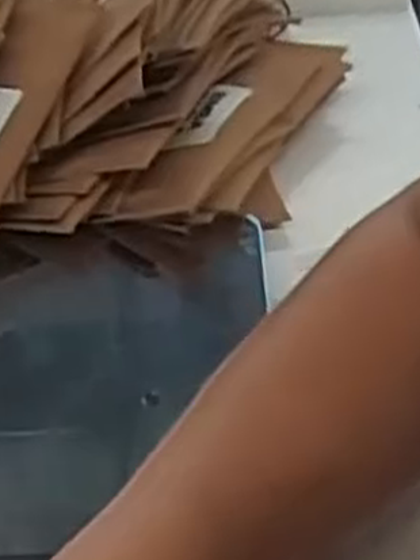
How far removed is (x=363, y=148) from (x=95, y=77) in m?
0.170

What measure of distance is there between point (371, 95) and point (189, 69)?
134 mm

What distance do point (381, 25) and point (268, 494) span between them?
47.0 centimetres

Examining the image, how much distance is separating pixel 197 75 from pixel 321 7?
7.36 inches

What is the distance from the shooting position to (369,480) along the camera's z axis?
1.126 ft

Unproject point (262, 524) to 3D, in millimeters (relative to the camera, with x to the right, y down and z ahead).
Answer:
(16, 71, 307)

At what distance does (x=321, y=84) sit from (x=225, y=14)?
67mm

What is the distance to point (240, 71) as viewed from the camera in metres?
0.607

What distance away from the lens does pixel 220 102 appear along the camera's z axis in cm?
58.1

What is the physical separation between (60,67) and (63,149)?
0.040 meters

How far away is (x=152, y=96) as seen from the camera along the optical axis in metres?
0.553

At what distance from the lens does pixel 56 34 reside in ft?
1.790

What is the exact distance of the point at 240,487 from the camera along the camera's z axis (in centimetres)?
30.6

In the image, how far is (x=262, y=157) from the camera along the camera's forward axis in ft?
1.848

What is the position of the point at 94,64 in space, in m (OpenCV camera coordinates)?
(-0.057, -0.104, 0.538)

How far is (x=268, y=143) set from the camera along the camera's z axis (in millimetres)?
572

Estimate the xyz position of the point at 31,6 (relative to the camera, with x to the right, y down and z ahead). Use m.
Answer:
(-0.092, -0.139, 0.564)

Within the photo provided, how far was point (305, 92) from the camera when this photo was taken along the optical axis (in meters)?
0.615
